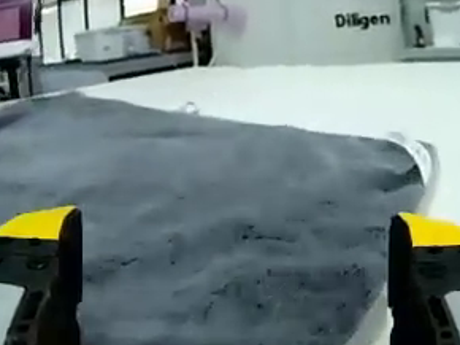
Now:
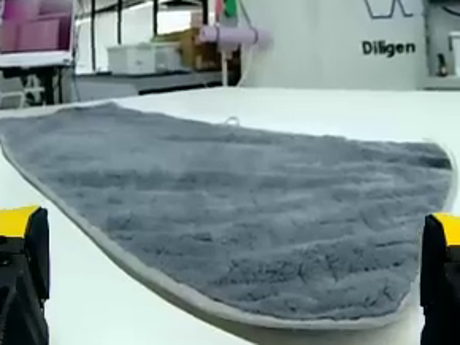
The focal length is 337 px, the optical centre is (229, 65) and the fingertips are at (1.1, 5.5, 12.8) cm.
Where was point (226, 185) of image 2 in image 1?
[186, 183]
